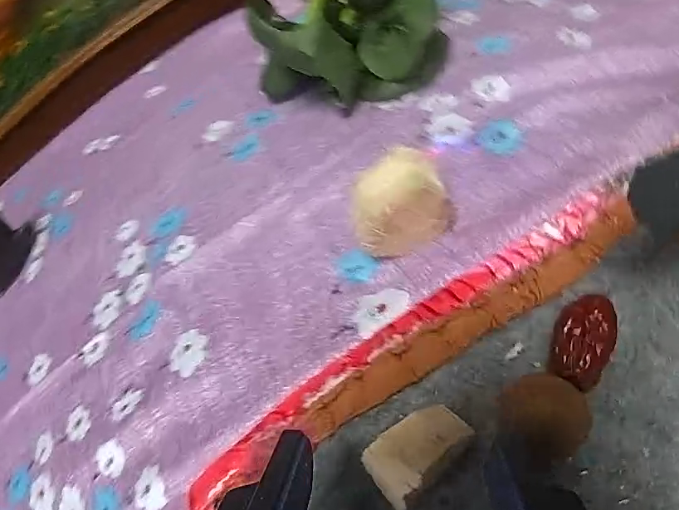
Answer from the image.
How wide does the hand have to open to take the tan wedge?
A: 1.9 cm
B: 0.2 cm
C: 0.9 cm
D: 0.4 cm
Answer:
A
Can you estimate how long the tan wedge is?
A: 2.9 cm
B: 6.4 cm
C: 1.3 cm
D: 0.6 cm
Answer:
A
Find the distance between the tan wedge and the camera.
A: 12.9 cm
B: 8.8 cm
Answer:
A
